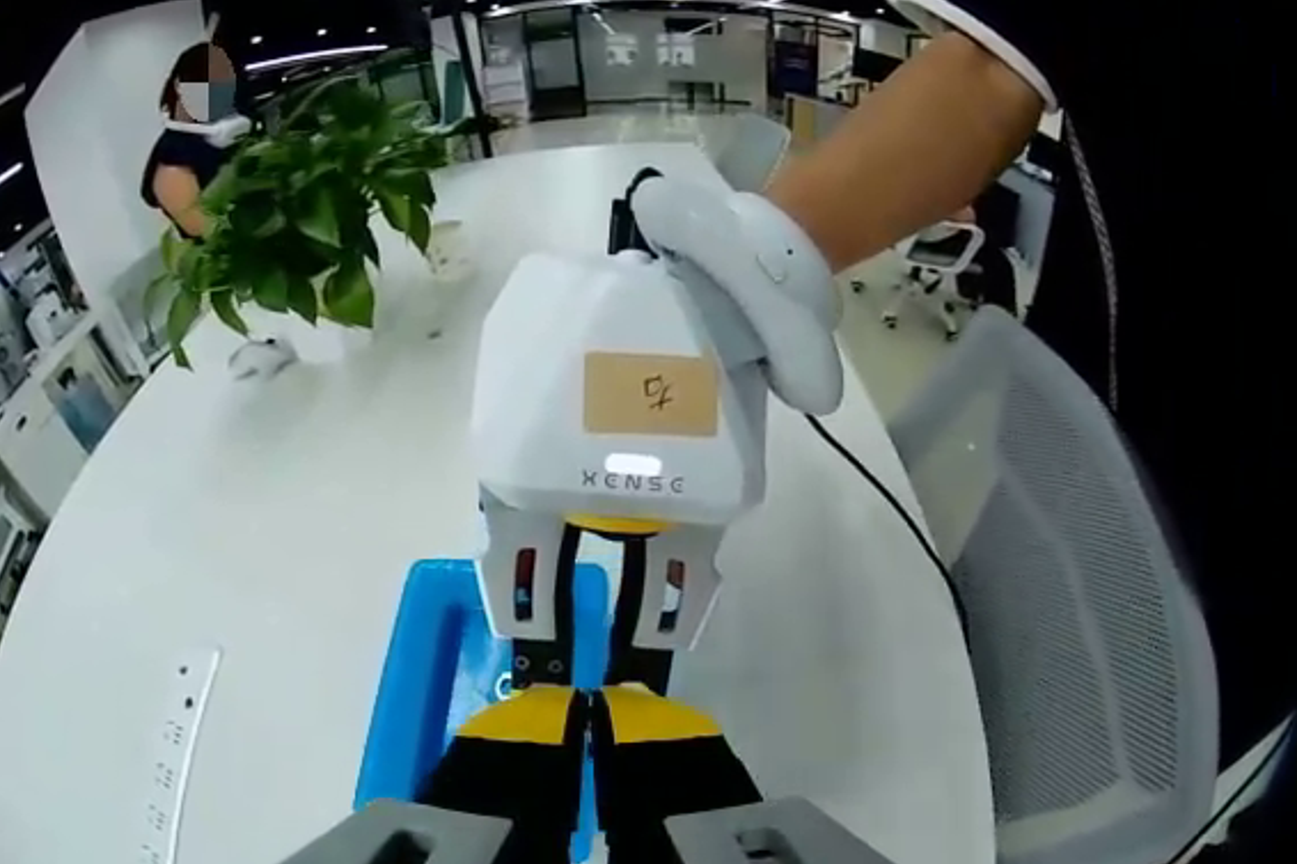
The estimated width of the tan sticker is 1.5 cm.
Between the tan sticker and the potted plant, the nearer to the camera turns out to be the tan sticker.
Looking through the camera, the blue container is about 28.3 cm away.
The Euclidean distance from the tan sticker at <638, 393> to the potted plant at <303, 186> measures 44.7 cm.
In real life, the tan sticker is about 2.6 cm long.
